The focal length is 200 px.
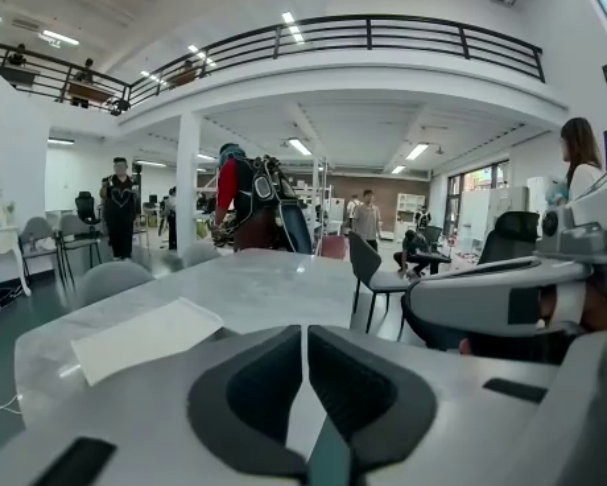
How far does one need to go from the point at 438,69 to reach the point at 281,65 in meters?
1.842

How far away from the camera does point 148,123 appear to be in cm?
269.9

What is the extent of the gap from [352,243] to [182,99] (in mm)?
3351

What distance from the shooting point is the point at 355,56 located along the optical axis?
1667 millimetres

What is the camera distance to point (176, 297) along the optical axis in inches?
21.83

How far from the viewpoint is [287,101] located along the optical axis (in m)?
2.285

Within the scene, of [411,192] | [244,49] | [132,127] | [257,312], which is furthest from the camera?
[411,192]

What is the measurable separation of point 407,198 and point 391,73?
11.684 ft

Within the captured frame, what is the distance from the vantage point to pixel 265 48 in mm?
2122

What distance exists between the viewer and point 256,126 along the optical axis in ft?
11.923

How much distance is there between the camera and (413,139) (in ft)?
11.631

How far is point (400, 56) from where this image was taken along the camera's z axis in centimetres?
154.1

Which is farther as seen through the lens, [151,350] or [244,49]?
[244,49]

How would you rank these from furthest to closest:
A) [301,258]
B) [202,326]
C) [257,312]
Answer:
[301,258] > [257,312] > [202,326]

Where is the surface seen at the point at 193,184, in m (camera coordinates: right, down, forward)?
(-1.678, -0.880, 2.720)

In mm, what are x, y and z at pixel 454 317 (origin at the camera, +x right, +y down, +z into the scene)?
(86, 44, 95)

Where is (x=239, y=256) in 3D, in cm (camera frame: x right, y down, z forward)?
(-33.8, 7.5, 102.6)

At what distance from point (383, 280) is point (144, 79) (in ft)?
18.160

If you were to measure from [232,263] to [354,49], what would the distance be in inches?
114.25

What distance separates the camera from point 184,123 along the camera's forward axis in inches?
98.66

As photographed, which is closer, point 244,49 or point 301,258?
point 301,258

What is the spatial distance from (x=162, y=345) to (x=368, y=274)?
1396 millimetres

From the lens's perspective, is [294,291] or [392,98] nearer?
[294,291]
